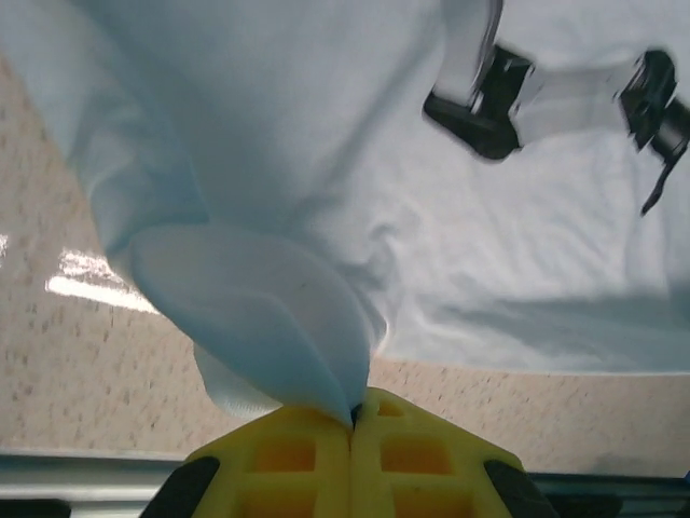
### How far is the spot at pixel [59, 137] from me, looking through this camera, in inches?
Roughly 5.9 in.

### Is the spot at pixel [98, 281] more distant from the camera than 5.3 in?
Yes.

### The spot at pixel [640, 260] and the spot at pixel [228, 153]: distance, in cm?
Roughly 36.4 cm.

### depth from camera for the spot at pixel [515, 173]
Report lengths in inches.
Roughly 10.6 in.

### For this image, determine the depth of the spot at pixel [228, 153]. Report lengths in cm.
Roughly 16.3 cm.

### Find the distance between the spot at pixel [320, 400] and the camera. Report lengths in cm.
Roughly 8.2 cm.

